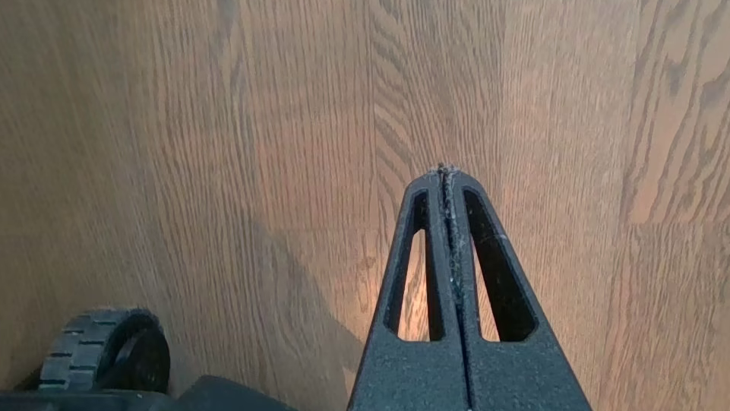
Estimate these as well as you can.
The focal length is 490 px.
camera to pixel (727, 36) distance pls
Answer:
Close to 0.420 meters.
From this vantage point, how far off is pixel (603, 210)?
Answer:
Roughly 0.475 meters from the viewpoint.
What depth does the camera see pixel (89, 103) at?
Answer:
It's roughly 0.512 meters from the lens.
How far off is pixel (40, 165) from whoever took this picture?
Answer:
Close to 0.538 meters.
